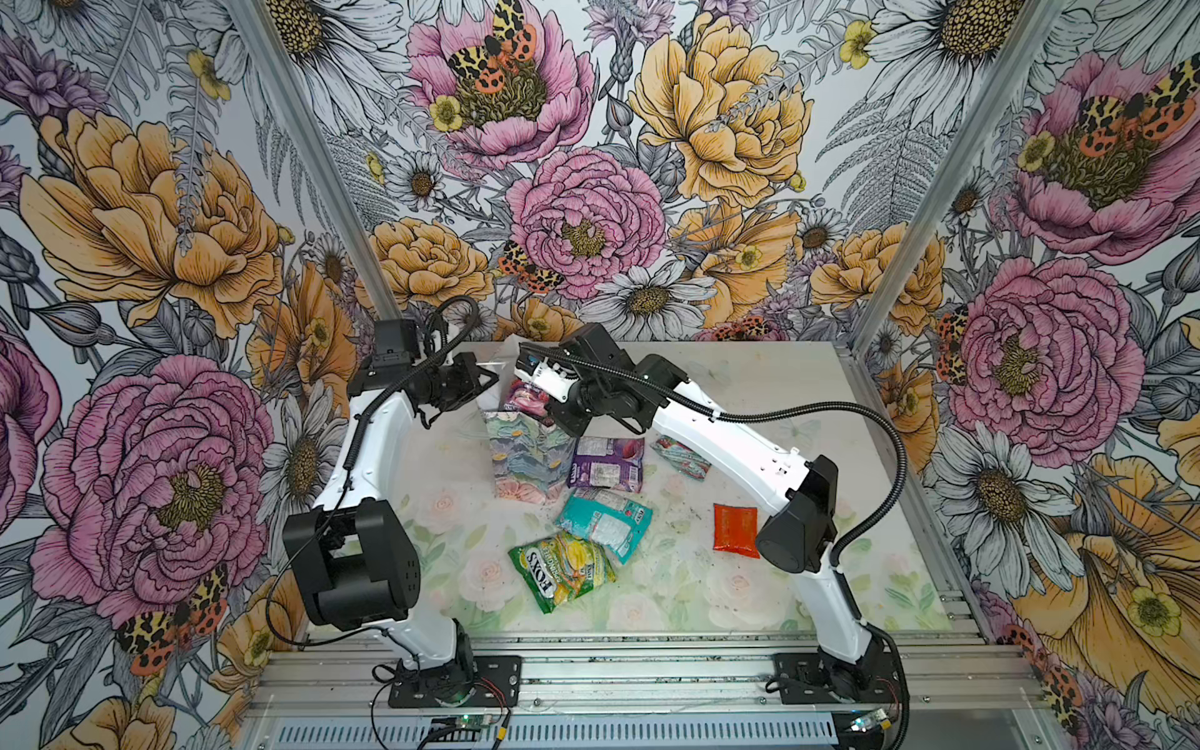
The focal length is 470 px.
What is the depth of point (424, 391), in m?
0.667
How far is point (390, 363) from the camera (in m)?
0.666
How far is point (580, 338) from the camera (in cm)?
61.0
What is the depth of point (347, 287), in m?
1.013
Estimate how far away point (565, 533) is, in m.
0.883
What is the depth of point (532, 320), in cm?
121.6
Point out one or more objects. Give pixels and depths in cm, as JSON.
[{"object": "green Fox's candy packet", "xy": [564, 567], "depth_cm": 84.1}]
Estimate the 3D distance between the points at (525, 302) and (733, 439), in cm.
77.3
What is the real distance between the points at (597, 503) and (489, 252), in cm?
60.2
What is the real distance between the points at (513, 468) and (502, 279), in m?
0.476
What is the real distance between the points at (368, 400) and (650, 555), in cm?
56.7
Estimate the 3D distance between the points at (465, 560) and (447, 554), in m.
0.041
